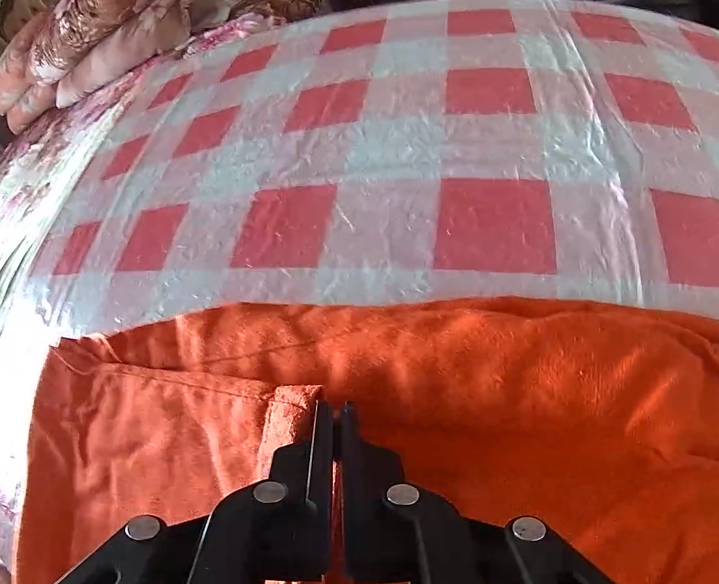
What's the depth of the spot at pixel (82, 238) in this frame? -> 11.9 in
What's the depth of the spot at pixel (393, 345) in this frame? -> 5.4 in
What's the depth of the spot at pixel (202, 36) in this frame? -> 33.5 in
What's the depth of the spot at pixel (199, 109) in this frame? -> 13.2 in
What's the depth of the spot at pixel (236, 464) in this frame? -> 5.6 in
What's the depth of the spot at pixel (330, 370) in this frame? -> 5.7 in
